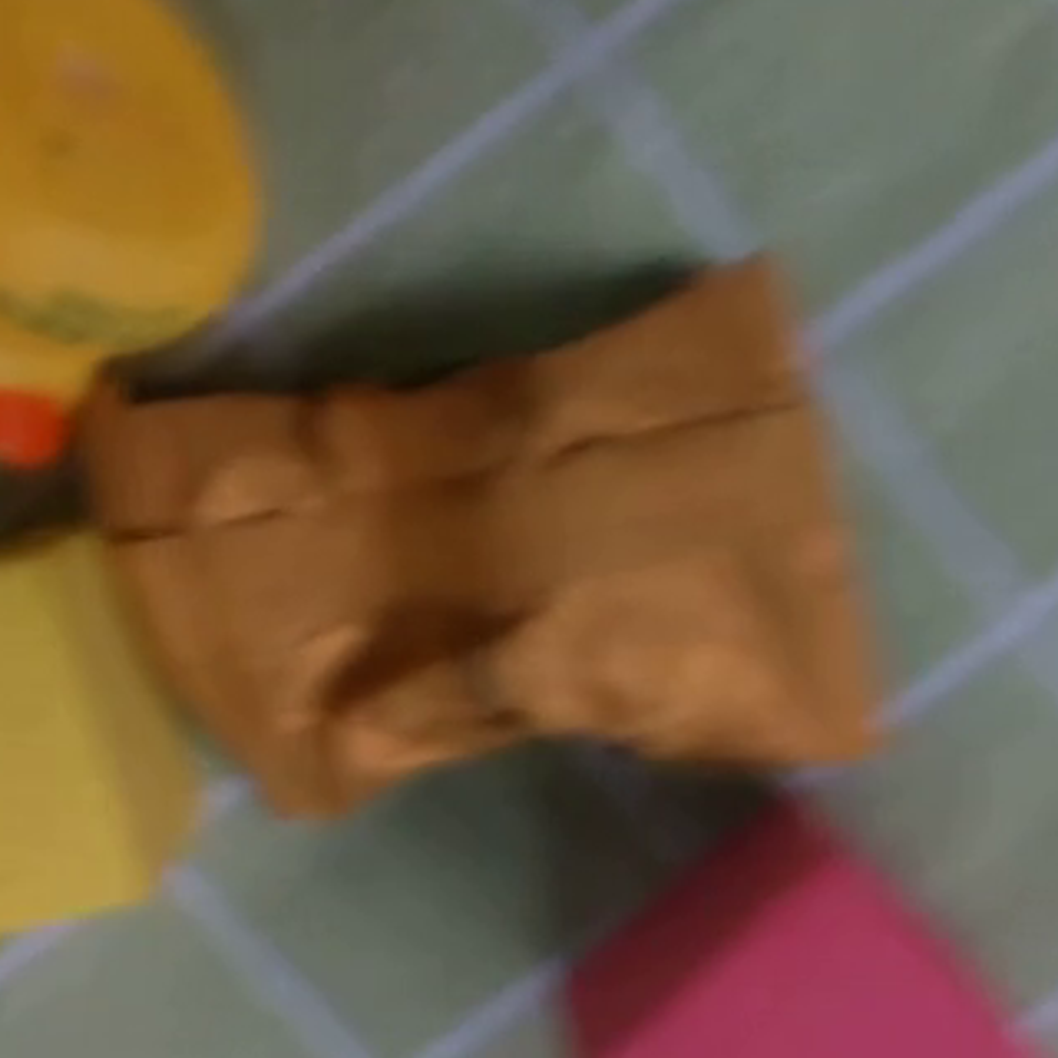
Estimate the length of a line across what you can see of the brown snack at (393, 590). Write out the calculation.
Actual size ~ 7.7 cm
Endpoints: (139, 641), (837, 503)
Size in the image = sqrt((837 - 139)**2 + (641 - 503)**2) = 712 px
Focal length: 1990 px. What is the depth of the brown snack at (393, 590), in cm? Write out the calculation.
Depth = focal length * actual size / size in the image = 1990 * 7.7 / 712 = 21.5 cm
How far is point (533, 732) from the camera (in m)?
0.216
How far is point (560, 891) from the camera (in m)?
0.236
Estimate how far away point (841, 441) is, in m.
0.229
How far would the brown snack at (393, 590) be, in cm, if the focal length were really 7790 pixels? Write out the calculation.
Depth = focal length * actual size / size in the image = 7790 * 7.7 / 712 = 84.2 cm
